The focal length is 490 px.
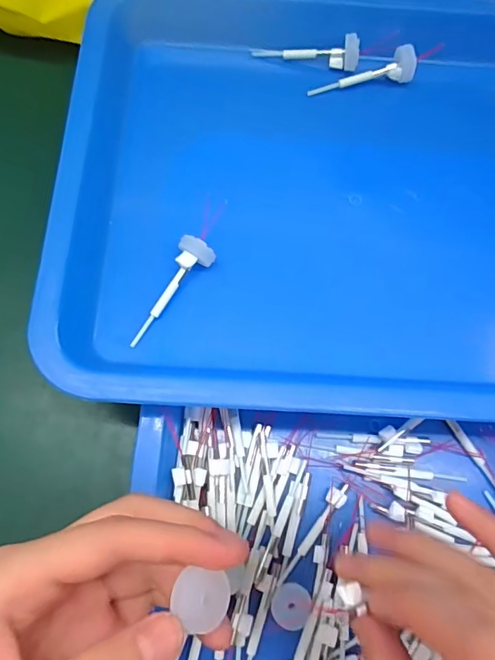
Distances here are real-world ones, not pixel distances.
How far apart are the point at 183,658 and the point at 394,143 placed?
322mm

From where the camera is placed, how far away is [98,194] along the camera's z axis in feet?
0.906

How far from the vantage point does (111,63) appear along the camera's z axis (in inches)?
11.41

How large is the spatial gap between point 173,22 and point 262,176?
10.9 centimetres

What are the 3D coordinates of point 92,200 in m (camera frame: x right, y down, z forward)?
(-0.085, -0.071, 0.271)

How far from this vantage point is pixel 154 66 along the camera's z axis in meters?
0.304

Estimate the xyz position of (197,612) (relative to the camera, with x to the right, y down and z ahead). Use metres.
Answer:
(-0.016, 0.090, 0.158)

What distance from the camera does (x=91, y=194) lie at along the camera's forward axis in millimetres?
271

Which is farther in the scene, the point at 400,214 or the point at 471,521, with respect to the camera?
the point at 400,214

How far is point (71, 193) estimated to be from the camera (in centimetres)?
25.9

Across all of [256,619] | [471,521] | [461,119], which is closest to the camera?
[471,521]

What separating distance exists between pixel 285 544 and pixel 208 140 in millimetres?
242

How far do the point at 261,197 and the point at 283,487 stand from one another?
17.7 centimetres

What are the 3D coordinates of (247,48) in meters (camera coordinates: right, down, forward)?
(0.000, -0.185, 0.326)

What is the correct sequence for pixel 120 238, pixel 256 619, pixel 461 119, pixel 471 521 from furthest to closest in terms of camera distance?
pixel 461 119, pixel 120 238, pixel 256 619, pixel 471 521

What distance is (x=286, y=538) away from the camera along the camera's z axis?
0.268m

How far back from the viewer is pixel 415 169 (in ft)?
1.055

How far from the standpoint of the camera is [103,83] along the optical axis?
0.284 meters

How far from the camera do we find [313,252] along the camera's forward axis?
1.042 ft

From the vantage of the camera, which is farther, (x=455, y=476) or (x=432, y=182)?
(x=432, y=182)

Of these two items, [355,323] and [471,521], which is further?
[355,323]

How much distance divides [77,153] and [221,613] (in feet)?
0.752

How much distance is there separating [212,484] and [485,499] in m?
0.152
